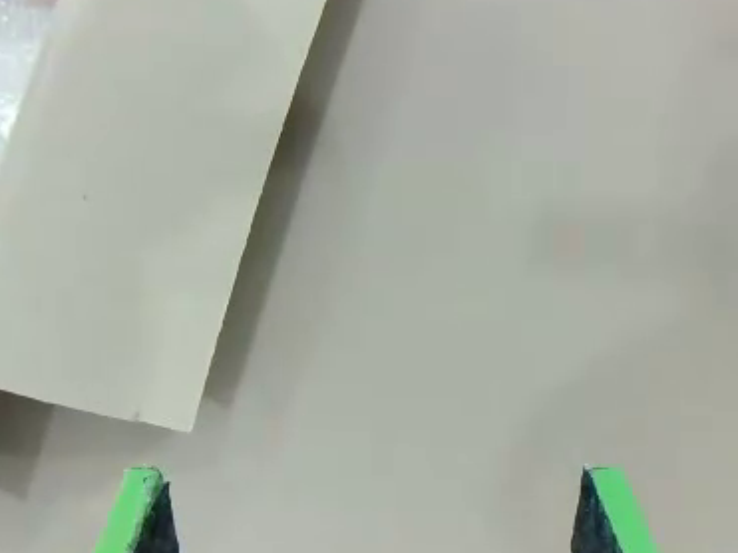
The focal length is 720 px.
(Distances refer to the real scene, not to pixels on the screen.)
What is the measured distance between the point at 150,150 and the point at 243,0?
8.9 cm

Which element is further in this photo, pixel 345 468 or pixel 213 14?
pixel 345 468

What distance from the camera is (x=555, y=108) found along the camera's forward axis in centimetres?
37.2

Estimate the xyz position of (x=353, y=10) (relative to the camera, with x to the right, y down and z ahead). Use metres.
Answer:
(-0.011, -0.152, 0.394)

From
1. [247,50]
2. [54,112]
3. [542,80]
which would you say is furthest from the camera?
[542,80]

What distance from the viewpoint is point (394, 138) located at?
15.12 inches

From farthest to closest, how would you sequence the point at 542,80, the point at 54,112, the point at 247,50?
the point at 542,80
the point at 247,50
the point at 54,112

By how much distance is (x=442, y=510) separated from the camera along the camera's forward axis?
1.201 ft

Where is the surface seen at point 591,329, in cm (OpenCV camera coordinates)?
(11.6, 2.7, 36.1)

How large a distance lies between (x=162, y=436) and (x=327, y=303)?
12.3 centimetres

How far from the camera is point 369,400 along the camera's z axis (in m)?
0.376

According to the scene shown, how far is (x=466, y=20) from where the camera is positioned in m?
0.383

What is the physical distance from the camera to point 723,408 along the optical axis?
0.347 meters

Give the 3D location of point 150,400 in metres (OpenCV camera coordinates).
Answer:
(-0.111, 0.062, 0.349)

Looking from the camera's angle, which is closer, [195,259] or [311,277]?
[195,259]

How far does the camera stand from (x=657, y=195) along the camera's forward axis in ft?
1.184

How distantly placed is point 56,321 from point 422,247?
0.625ft

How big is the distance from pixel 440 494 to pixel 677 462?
0.129 metres

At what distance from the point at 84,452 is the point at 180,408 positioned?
94mm

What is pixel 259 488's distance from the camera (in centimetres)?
38.1

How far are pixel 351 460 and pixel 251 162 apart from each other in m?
0.164

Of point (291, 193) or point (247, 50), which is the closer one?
point (247, 50)

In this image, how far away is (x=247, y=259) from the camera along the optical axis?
0.391 m
